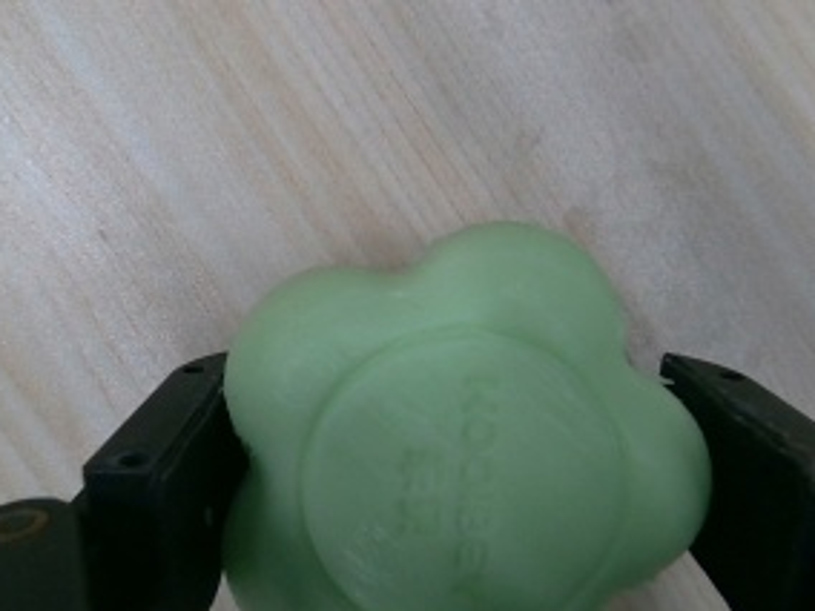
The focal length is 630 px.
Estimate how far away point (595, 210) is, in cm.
10.4
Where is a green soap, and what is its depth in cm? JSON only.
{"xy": [477, 489], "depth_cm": 6.2}
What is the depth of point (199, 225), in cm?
10.3
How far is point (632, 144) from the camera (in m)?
0.10
